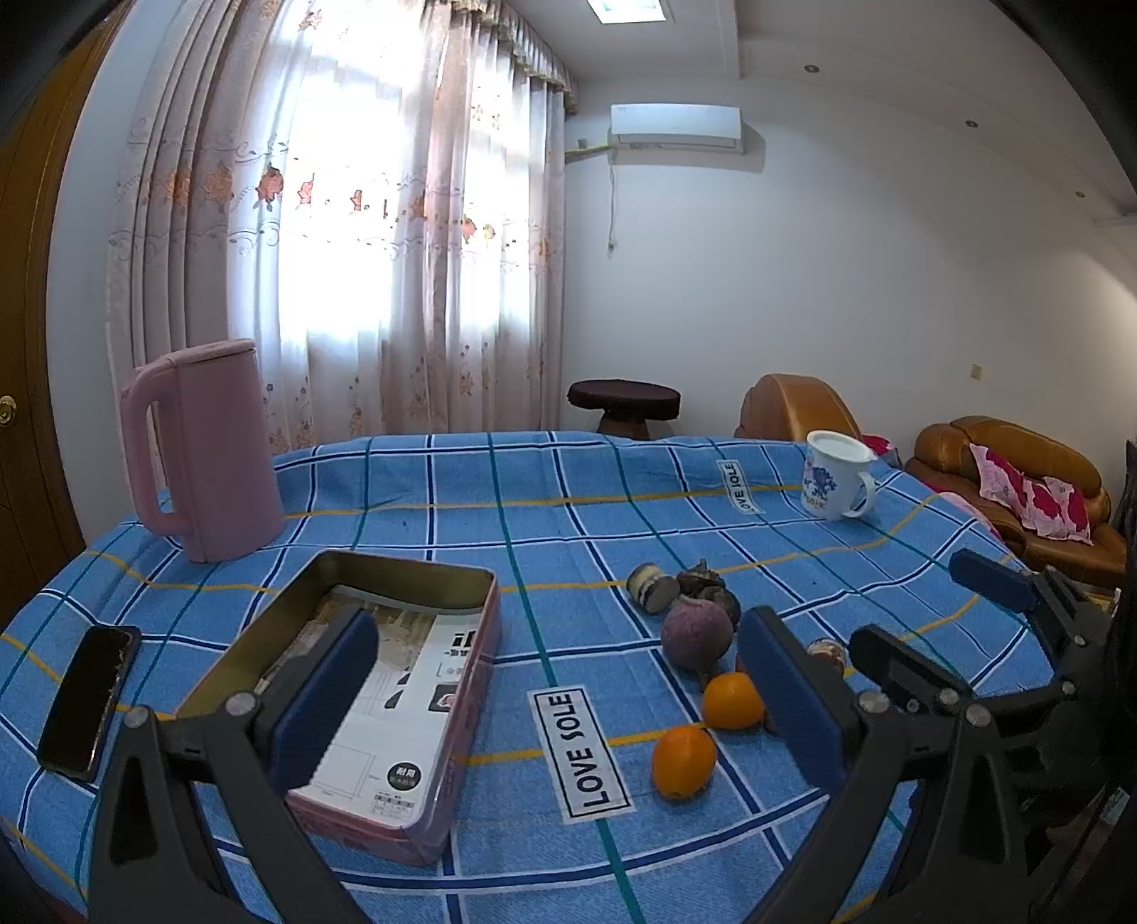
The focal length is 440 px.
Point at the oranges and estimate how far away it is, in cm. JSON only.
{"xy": [683, 760], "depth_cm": 17.9}
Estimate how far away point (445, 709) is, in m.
0.233
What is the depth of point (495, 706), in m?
0.242
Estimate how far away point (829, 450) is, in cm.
48.1
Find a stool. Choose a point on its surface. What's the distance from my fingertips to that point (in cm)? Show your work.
Where the fingertips would meet: pixel (554, 599), depth: about 13.1 cm
Stool: pixel (625, 401), depth: about 216.6 cm
Ahead = object depth - fingertip depth = 216.6 - 13.1 = 203.5 cm
Right of the fingertips: about 35.6 cm
Down from the fingertips: about -46.7 cm
Distance = sqrt(ahead^2 + right^2 + down^2) = sqrt(203.5^2 + 35.6^2 + (-46.7)^2) = 211.8 cm
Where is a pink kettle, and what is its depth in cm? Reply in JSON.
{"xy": [202, 446], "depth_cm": 31.5}
